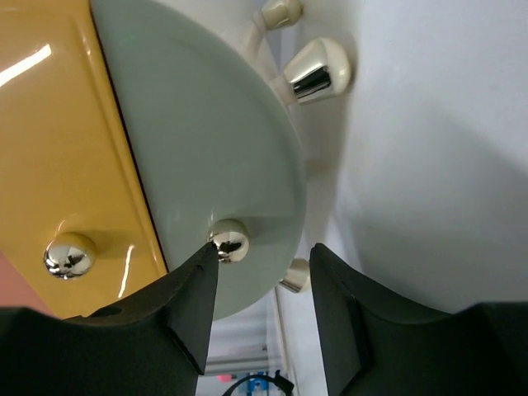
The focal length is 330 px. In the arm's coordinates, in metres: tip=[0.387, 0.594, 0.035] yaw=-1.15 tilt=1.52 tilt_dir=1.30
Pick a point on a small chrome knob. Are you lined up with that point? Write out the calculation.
Small chrome knob: pixel (70, 253)
Going straight down, the gripper lands at: (352, 246)
Offset right in the picture ~ -0.014 m
Offset up in the picture ~ -0.005 m
Picture right, in the arm's axes = (cos(yaw), sin(yaw)) = (cos(-1.15), sin(-1.15)) = (0.408, -0.913)
Picture up, in the arm's axes = (-sin(yaw), cos(yaw)) = (0.913, 0.408)
Move = offset right * picture right + offset up * picture up = -0.014 * (0.408, -0.913) + (-0.005) * (0.913, 0.408) = (-0.010, 0.011) m
Target = tip + move = (0.387, 0.594) + (-0.010, 0.011) = (0.377, 0.605) m
Length of the move = sqrt((-0.010)**2 + 0.011**2) = 0.015 m
Lined up (within 0.02 m)? 0.015 < 0.02, so yes
